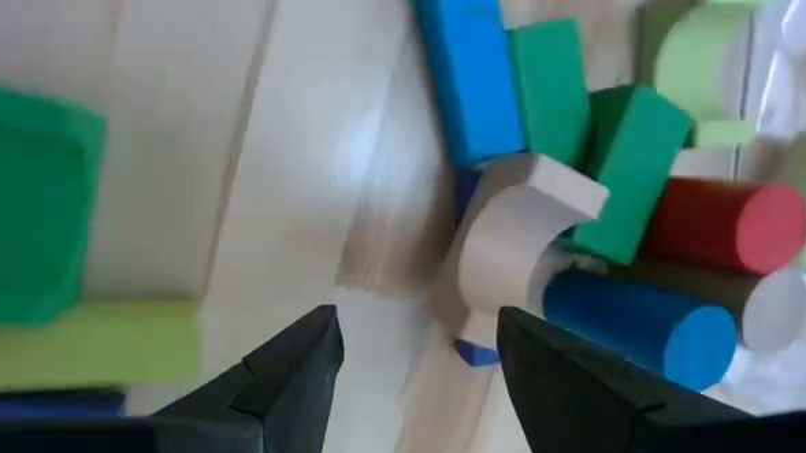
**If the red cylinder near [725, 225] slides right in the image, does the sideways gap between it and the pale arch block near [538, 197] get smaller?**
no

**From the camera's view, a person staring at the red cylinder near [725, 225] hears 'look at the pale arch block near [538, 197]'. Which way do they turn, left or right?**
left

